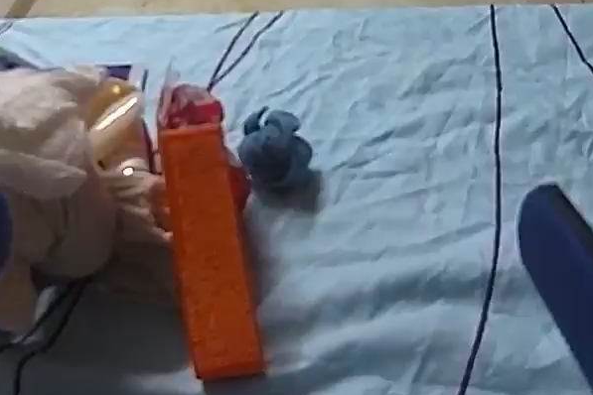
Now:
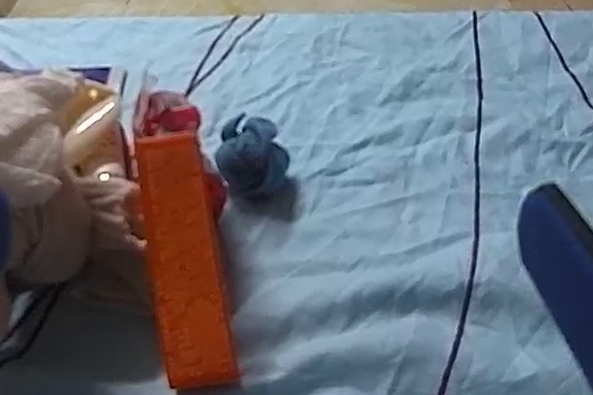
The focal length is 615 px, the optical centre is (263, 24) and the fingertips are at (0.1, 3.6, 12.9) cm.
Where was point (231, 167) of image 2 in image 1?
[254, 160]
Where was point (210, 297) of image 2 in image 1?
[235, 287]
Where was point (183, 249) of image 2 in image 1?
[208, 240]
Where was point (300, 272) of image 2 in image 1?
[325, 262]
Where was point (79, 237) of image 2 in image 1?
[105, 230]
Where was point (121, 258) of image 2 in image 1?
[147, 250]
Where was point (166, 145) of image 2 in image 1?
[190, 137]
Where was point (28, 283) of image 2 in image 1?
[53, 277]
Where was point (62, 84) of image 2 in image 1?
[87, 78]
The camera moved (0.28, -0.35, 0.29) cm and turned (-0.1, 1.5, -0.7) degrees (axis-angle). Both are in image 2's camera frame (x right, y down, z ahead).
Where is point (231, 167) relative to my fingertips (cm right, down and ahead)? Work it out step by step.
Same point in image 1: (254, 160)
Lens distortion: small
Without the rotation = (254, 160) rotated by (0.1, -1.5, 0.7) degrees = (236, 159)
Shift in y = 159 - 167 = -8 px, too small to triangulate
Depth ≈ 27.3 cm
Right of the camera ≈ -1.4 cm
Down from the camera ≈ 6.5 cm
Offset = (right, down, depth) - fingertips = (-1.4, 6.5, 27.3) - (0.1, 3.6, 12.9) = (-1.5, 2.9, 14.4) cm
Would closing now pinch that exact spot? no
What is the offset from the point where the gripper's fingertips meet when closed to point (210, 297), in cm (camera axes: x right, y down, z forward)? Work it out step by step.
Same point in image 1: (235, 287)
Lens distortion: too large to triangulate
Depth ≈ 19.0 cm
Right of the camera ≈ -1.8 cm
Down from the camera ≈ 9.1 cm
Offset = (right, down, depth) - fingertips = (-1.8, 9.1, 19.0) - (0.1, 3.6, 12.9) = (-1.9, 5.5, 6.1) cm
Would closing now pinch that exact spot? no
